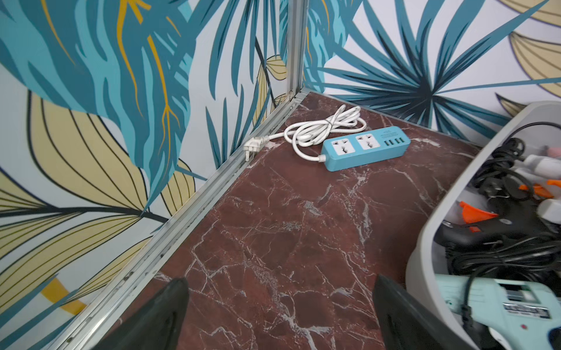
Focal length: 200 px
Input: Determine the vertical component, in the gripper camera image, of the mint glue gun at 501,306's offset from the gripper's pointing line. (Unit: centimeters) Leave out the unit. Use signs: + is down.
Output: 11.1
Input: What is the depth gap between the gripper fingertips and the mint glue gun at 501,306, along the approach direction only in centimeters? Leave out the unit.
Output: 5.7
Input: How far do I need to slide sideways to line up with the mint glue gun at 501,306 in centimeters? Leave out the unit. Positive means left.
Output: -22.2
